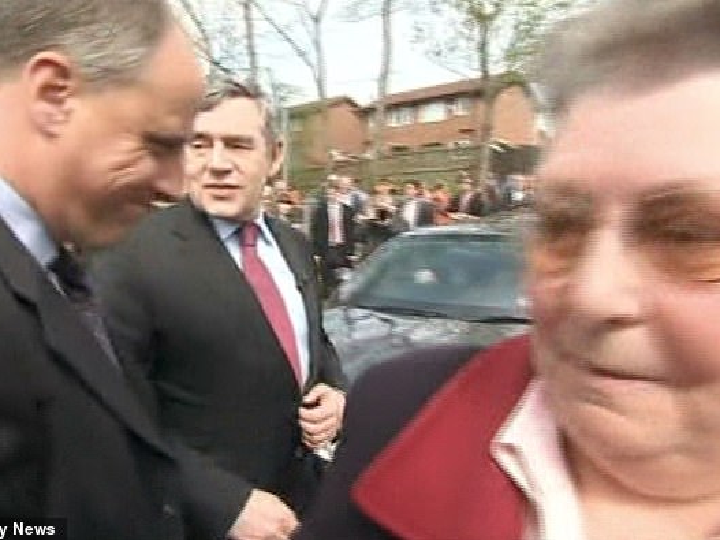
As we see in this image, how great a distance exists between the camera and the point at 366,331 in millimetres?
5427

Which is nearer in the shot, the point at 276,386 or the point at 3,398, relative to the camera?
the point at 3,398

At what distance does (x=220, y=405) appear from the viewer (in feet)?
9.05

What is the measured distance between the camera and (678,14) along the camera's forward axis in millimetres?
1026

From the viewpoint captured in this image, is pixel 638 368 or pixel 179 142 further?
pixel 179 142

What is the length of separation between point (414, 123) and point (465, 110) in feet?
17.2

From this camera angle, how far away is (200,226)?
9.61ft

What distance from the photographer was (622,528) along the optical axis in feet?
3.69

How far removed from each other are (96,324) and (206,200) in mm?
1133

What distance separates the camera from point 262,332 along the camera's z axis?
9.26 ft

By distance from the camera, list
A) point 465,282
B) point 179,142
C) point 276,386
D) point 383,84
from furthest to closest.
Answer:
point 383,84 → point 465,282 → point 276,386 → point 179,142

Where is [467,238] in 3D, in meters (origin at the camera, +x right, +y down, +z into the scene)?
(0.60, -0.18, 6.08)

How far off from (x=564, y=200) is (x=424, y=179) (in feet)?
111

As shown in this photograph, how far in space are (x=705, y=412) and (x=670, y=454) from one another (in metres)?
0.06

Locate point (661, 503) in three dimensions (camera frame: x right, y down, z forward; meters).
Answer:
(0.31, 0.24, 1.11)

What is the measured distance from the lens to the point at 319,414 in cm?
291

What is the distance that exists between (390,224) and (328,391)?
13.7 m

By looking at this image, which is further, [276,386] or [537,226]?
[276,386]

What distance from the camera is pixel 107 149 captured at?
182 centimetres

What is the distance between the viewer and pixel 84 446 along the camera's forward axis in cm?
165

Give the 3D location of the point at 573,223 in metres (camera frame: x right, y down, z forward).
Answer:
(0.21, -0.05, 1.06)

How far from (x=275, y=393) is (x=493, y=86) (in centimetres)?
2165

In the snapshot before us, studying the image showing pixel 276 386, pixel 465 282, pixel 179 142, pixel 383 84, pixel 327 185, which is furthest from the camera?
pixel 383 84
